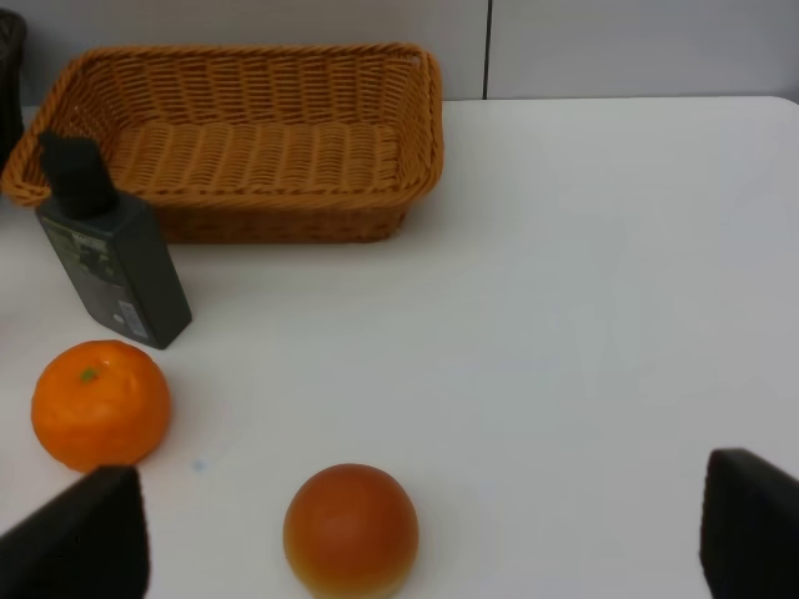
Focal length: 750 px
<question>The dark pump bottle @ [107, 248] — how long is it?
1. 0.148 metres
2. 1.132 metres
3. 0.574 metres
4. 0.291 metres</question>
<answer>1.</answer>
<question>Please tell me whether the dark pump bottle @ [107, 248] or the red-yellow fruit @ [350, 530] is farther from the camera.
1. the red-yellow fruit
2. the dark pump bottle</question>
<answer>2.</answer>
